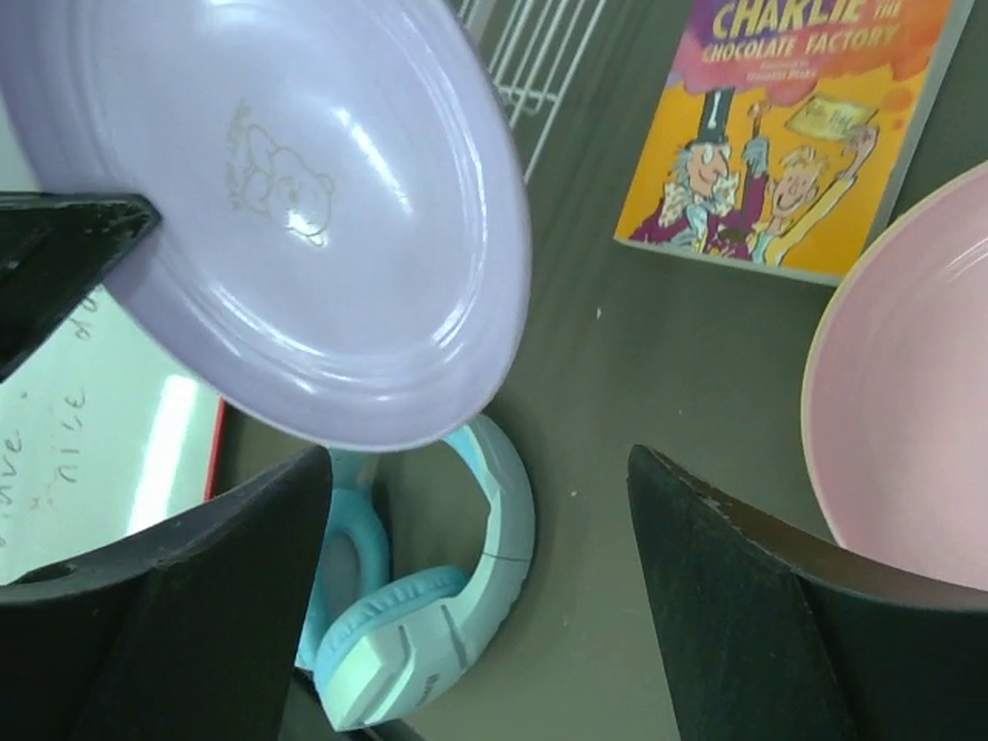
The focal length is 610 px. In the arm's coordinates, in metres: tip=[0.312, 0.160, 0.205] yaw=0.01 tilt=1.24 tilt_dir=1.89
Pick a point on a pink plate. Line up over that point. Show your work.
Pink plate: at (897, 371)
Spot straight below the gripper: (748, 491)
Error right in the image ≈ 0.070 m
Error up in the image ≈ 0.044 m
Image right, in the arm's axes = (cos(yaw), sin(yaw)) = (cos(0.01), sin(0.01)) = (1.000, 0.010)
Image up, in the arm's axes = (-sin(yaw), cos(yaw)) = (-0.010, 1.000)
Move = error right · image right + error up · image up = 0.070 · (1.000, 0.010) + 0.044 · (-0.010, 1.000) = (0.070, 0.045) m
Target = tip + move = (0.312, 0.160) + (0.070, 0.045) = (0.382, 0.205) m
Distance to move = √(0.070² + 0.045²) = 0.083 m
Lined up before moving (within 0.02 m)? 0.083 ≥ 0.02, so no
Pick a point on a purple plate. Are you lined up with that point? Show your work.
Purple plate: at (334, 269)
Spot straight below the gripper: (748, 491)
Error right in the image ≈ -0.075 m
Error up in the image ≈ 0.074 m
Image right, in the arm's axes = (cos(yaw), sin(yaw)) = (cos(0.01), sin(0.01)) = (1.000, 0.010)
Image up, in the arm's axes = (-sin(yaw), cos(yaw)) = (-0.010, 1.000)
Move = error right · image right + error up · image up = -0.075 · (1.000, 0.010) + 0.074 · (-0.010, 1.000) = (-0.076, 0.073) m
Target = tip + move = (0.312, 0.160) + (-0.076, 0.073) = (0.236, 0.233) m
Distance to move = √((-0.076)² + 0.073²) = 0.105 m
Lined up (within 0.02 m)? 0.105 ≥ 0.02, so no
